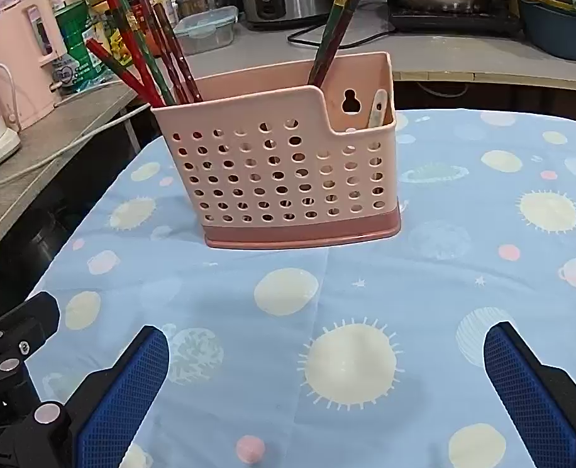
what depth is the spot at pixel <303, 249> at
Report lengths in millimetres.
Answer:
I'd say 344mm.
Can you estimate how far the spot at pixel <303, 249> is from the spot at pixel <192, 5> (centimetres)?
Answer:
My estimate is 91.8cm.
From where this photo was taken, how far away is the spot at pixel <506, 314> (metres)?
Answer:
Maybe 0.248m.
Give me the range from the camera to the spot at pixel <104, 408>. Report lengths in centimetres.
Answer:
Roughly 6.8cm from the viewpoint.
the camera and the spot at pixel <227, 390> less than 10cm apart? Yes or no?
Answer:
No
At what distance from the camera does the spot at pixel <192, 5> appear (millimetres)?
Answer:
That's 931mm.
